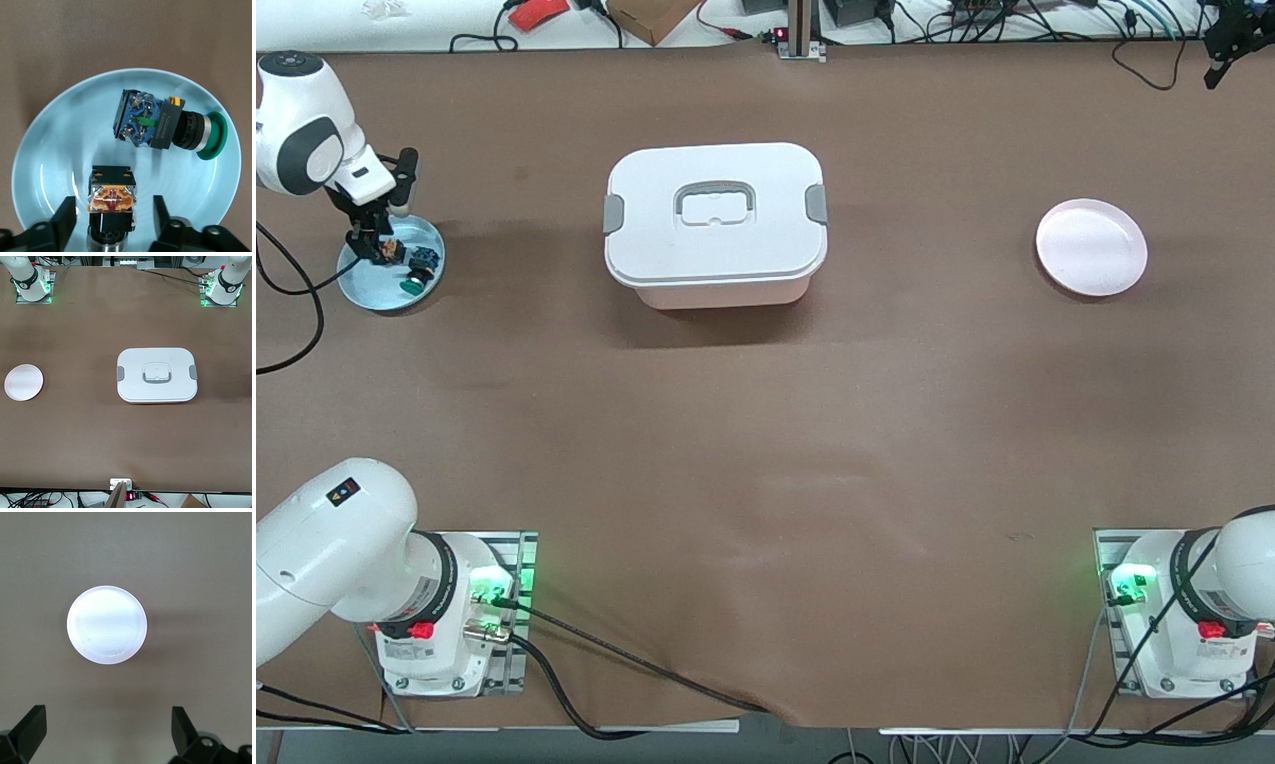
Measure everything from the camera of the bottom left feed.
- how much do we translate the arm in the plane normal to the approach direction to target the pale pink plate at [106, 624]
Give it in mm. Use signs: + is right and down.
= (-30, -42)
